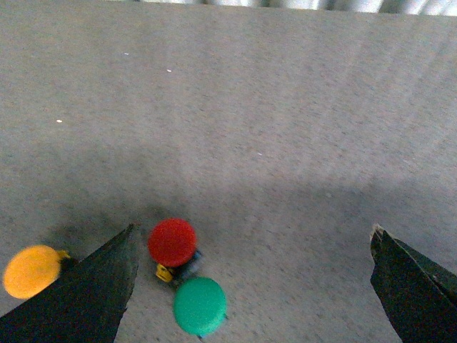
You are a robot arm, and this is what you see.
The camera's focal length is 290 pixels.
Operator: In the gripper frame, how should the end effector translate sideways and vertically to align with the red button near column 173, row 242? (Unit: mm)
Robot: 49 millimeters to the left, 75 millimeters down
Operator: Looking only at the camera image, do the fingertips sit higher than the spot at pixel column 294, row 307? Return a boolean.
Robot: true
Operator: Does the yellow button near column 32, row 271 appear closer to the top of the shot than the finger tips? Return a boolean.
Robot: false
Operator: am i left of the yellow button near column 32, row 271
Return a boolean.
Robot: false
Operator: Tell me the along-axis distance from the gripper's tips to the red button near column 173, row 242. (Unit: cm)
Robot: 7.7 centimeters
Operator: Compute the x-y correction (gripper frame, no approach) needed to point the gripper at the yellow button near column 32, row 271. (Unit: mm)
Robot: 147 millimeters to the left, 89 millimeters down
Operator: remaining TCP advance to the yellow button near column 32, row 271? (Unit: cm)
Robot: 6.2 centimeters
